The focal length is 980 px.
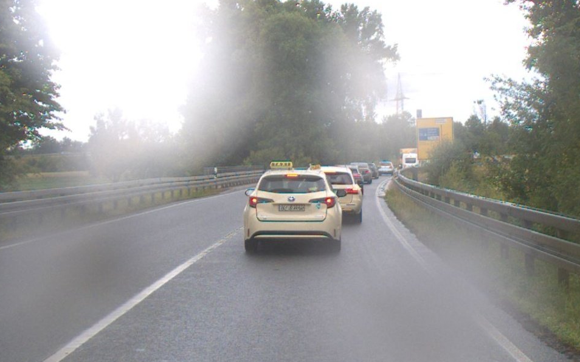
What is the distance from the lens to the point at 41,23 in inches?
1109

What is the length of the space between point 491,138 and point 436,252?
861 cm

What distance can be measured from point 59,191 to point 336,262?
492 inches

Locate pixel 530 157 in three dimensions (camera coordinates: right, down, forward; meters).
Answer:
(5.82, -0.53, 23.52)

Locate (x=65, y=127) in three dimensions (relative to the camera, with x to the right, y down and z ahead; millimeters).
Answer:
(-6824, -1547, 30211)

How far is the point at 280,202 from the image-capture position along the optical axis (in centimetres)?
1698

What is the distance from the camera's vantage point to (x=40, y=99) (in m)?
29.5

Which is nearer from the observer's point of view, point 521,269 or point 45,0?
point 521,269

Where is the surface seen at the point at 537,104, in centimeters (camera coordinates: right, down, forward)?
(594, -177, 2334)

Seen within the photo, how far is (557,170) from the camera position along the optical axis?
65.8 feet

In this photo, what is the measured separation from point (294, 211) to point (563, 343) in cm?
881

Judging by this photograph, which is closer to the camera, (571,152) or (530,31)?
(571,152)

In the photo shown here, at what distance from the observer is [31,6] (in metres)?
30.0

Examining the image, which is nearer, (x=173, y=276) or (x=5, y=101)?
(x=173, y=276)

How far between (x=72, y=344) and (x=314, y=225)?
873 centimetres

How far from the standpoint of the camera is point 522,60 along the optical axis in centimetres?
2978

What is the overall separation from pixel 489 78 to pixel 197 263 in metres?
12.1

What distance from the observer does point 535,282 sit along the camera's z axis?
12.2 meters

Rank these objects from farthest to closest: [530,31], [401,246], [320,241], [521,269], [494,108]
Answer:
[530,31]
[494,108]
[401,246]
[320,241]
[521,269]

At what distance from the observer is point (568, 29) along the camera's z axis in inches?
950

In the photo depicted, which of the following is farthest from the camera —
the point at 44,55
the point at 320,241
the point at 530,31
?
the point at 44,55

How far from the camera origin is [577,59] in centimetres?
2279

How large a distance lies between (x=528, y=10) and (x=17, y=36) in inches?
547
